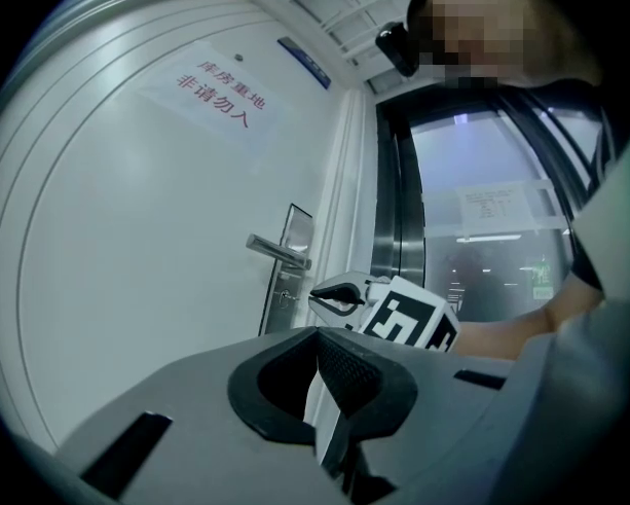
The straight-line distance between the surface at [296, 305] and the surface at [245, 319] is 4.5 inches.
Comparing the surface at [245, 319] with the surface at [296, 305], the nearer to the camera is the surface at [245, 319].
From the surface at [181, 150] to the surface at [332, 168] it is 15.2 inches.
Checking the surface at [365, 159] against the surface at [175, 245], the farther from the camera turns out to be the surface at [365, 159].
From where the picture was taken, the surface at [181, 150] is about 6.9 inches away.
Between the surface at [452, 237] and the surface at [332, 168], the lens is nearest to the surface at [332, 168].
